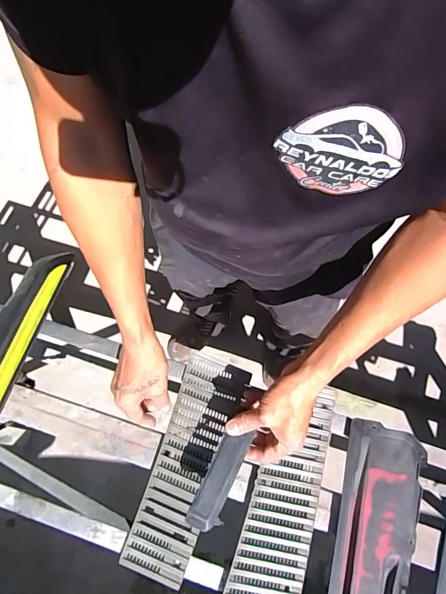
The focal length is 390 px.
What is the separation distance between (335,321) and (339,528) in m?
0.30

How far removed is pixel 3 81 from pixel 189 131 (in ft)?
6.53

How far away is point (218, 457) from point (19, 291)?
416 mm

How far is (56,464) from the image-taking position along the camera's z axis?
134.3 cm

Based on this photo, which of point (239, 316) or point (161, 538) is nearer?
point (161, 538)

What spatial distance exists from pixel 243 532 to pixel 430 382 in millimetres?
1070

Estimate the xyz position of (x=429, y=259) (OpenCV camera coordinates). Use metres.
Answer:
(0.201, -0.037, 0.364)

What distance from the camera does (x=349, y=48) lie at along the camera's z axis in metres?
0.18

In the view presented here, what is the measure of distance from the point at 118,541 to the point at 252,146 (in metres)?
0.55

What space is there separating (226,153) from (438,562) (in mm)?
597

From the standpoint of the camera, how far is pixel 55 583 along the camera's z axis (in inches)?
51.15

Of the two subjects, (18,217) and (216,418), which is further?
(18,217)

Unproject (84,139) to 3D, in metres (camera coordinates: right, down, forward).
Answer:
(-0.128, -0.147, 0.365)

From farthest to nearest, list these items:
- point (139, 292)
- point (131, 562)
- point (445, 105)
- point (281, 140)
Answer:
point (131, 562)
point (139, 292)
point (281, 140)
point (445, 105)

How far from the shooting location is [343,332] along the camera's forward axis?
0.42 meters

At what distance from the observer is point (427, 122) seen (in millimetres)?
214

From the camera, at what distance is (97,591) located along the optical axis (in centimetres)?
126.8

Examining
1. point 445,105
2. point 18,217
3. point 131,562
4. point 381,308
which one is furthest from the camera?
point 18,217

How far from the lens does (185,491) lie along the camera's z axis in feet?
1.82

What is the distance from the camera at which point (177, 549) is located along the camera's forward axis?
536 millimetres

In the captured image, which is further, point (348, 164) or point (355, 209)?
point (355, 209)

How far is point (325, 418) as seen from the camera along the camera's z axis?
0.57m

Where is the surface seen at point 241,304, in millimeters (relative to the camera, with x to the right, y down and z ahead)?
(73, 25, 1447)
